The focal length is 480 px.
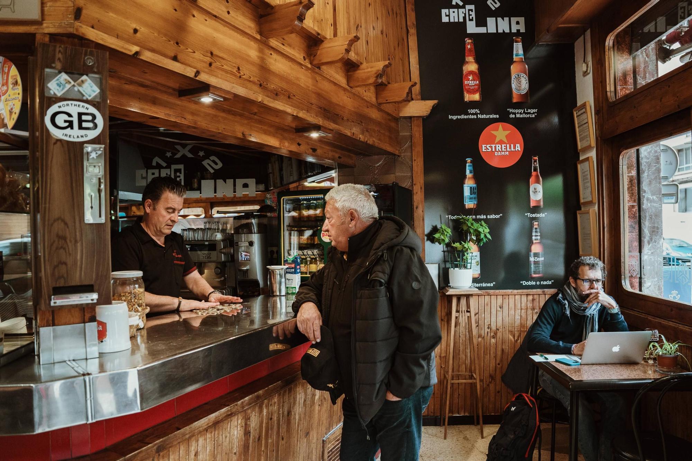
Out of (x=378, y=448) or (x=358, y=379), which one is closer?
(x=358, y=379)

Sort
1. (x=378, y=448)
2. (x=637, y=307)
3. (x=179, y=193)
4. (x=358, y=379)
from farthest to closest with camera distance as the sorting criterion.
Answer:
(x=637, y=307) → (x=179, y=193) → (x=378, y=448) → (x=358, y=379)

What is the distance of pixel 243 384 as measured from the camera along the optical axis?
2334mm

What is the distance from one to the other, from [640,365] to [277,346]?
2.29m

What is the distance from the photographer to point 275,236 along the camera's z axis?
19.2ft

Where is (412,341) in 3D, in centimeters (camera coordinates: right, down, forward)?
(29, 49, 210)

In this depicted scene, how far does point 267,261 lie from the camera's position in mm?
5762

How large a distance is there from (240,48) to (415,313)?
1.84m

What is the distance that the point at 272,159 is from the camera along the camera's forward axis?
5887 millimetres

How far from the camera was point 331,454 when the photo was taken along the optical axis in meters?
2.96

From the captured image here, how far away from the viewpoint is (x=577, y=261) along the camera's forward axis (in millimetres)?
3691

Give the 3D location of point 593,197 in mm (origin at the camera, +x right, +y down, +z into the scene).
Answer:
(2295, -302, 4438)

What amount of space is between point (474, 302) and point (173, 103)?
3.31m

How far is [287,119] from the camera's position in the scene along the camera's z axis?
337 cm

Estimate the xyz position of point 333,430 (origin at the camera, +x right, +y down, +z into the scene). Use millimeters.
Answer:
(-81, 1247, 2980)

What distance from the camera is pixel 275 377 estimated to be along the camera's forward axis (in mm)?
2498

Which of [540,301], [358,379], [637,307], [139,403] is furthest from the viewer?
[540,301]

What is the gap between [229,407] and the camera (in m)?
2.10

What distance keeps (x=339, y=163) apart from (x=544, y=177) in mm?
2076

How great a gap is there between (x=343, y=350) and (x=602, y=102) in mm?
3586

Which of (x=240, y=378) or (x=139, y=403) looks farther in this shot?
(x=240, y=378)

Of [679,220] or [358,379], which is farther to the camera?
[679,220]

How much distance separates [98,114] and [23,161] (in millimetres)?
627
